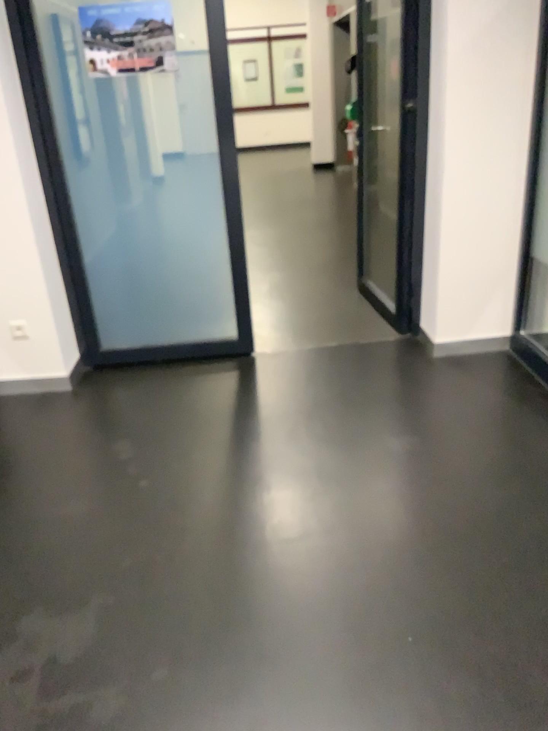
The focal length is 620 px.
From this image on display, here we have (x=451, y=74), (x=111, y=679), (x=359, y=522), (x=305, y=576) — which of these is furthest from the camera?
(x=451, y=74)

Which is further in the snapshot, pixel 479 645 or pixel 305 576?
pixel 305 576

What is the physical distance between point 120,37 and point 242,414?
180 cm

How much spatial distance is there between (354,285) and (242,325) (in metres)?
1.33

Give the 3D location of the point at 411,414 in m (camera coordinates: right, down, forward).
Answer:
(0.60, 0.25, 2.69)

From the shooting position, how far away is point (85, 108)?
2.93 m

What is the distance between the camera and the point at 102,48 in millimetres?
2812

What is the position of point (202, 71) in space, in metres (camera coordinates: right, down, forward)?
(-0.33, -1.33, 2.88)

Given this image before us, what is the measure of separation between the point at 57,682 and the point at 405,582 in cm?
99

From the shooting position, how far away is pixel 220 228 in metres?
3.19

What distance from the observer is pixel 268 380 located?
312cm

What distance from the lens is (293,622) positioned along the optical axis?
1.71 meters

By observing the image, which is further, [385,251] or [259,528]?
[385,251]

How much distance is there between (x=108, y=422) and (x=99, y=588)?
3.44 ft

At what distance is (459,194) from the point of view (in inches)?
114

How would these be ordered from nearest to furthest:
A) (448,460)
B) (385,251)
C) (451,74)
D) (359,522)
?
1. (359,522)
2. (448,460)
3. (451,74)
4. (385,251)

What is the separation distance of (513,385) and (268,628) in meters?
1.73

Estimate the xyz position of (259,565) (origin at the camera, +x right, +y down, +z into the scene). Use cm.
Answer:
(-4, 65, 193)

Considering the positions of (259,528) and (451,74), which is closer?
(259,528)

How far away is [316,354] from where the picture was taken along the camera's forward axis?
3.37 meters

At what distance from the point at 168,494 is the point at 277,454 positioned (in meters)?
0.46

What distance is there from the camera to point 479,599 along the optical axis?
5.72 ft

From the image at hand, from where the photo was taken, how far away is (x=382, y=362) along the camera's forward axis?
10.5 ft
